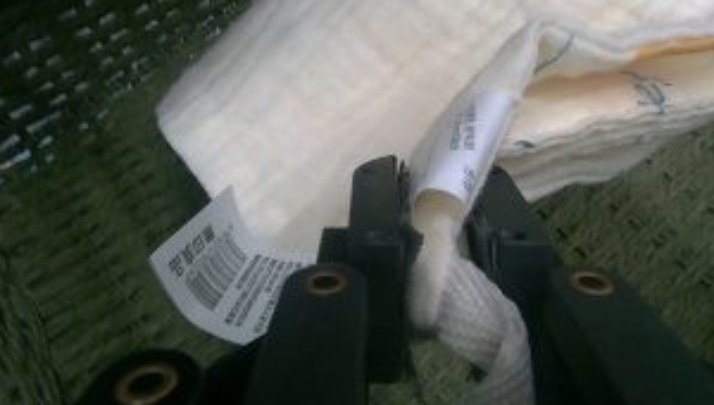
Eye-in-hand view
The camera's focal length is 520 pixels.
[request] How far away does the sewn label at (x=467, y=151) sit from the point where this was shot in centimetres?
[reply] 9.2 centimeters
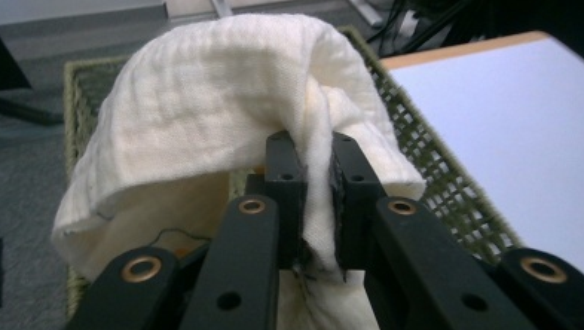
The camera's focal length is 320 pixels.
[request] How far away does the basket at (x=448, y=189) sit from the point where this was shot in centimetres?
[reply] 24.8 centimeters
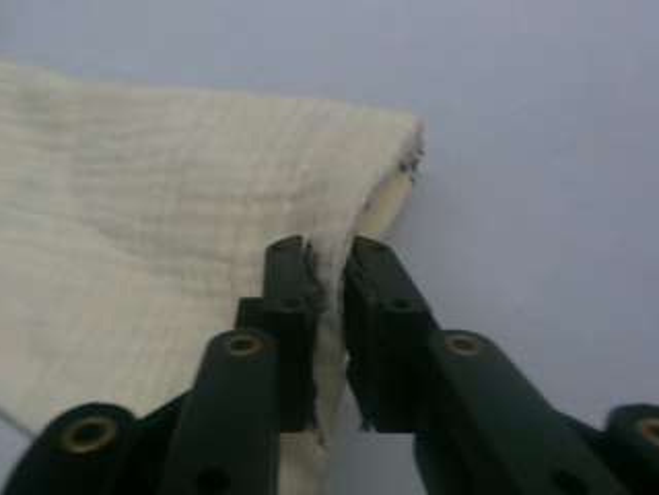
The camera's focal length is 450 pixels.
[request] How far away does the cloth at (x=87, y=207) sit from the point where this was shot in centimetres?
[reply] 16.7 centimeters
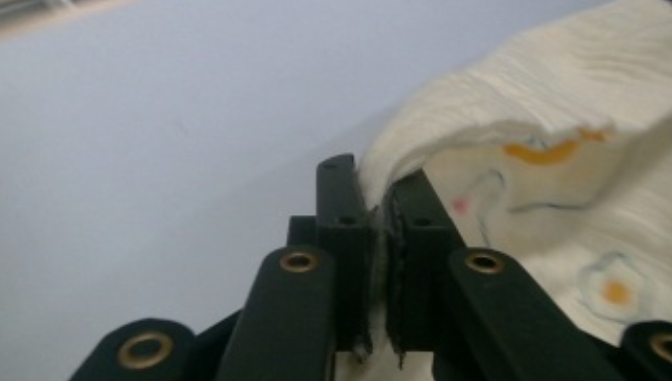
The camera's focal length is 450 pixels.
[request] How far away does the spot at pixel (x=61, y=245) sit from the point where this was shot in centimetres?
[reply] 20.0 centimeters
